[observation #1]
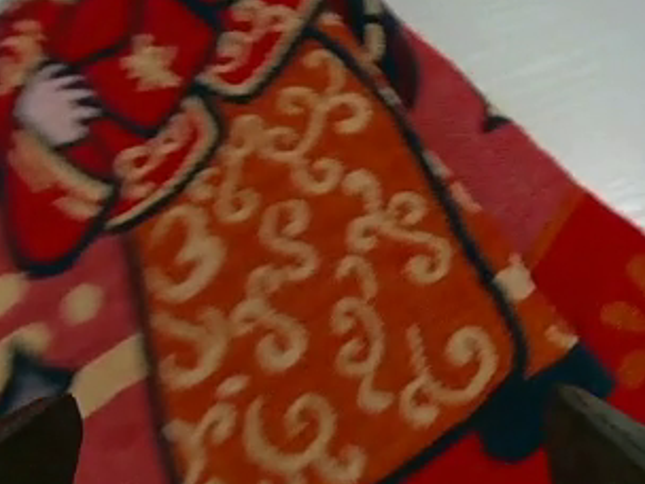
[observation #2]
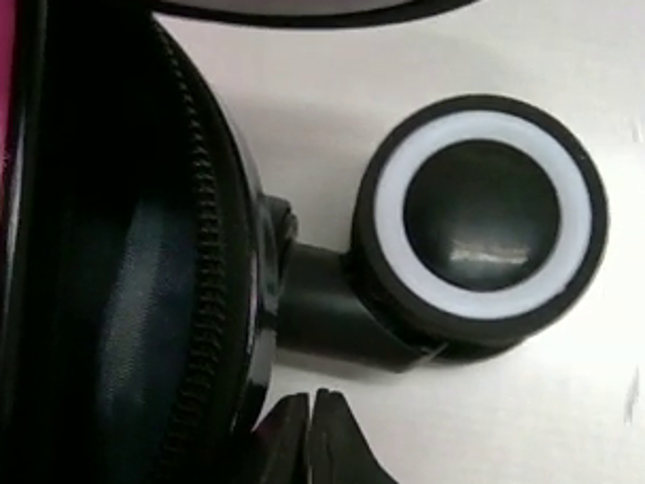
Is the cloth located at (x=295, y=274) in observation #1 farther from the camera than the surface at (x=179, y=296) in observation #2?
Yes

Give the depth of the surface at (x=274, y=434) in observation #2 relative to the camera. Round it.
About 12cm

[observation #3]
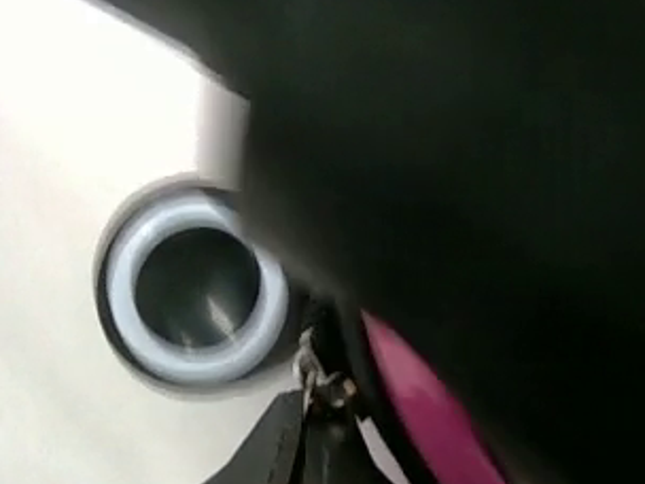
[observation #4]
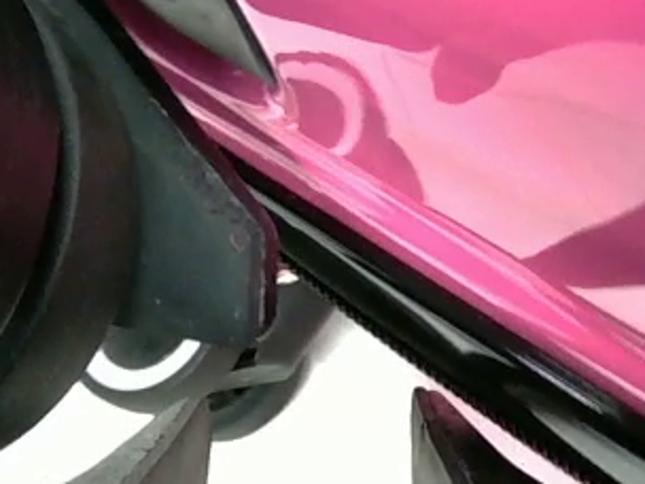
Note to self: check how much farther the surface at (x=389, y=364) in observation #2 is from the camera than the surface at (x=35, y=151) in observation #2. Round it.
About 6cm

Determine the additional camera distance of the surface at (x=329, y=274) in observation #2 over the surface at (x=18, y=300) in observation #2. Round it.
About 5cm

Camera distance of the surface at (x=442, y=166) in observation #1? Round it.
About 24cm

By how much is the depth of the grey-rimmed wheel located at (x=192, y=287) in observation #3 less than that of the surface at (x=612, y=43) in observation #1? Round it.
4cm

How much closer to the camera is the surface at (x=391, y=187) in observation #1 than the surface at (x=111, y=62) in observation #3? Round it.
4cm

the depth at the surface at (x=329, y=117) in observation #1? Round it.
About 25cm

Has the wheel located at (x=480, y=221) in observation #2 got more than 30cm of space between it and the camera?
No

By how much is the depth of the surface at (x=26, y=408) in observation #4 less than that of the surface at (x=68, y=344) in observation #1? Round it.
15cm

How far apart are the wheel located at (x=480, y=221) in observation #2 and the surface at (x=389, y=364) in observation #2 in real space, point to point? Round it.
About 4cm

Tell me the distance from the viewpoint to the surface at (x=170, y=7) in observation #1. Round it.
About 27cm

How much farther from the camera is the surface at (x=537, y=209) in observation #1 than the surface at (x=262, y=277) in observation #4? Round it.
15cm

